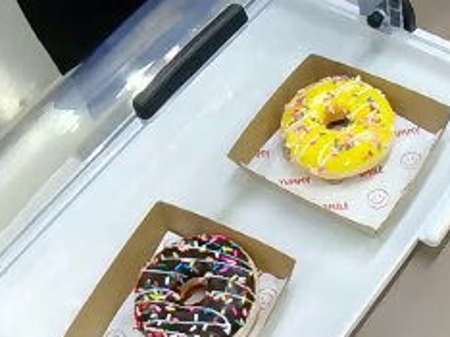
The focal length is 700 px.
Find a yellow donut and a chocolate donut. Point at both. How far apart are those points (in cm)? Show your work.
Yellow donut: pixel (339, 124), depth ≈ 57.6 cm
Chocolate donut: pixel (197, 284), depth ≈ 49.9 cm
Offset in the image plane ≈ 16.2 cm
Depth offset = 57.6 - 49.9 = 7.7 cm
Straight-line distance = √(offset in the image plane² + depth offset²) = √(16.2² + 7.7²) = 17.9 cm
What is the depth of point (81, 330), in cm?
50.3
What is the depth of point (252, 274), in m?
0.496
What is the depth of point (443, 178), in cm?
54.6
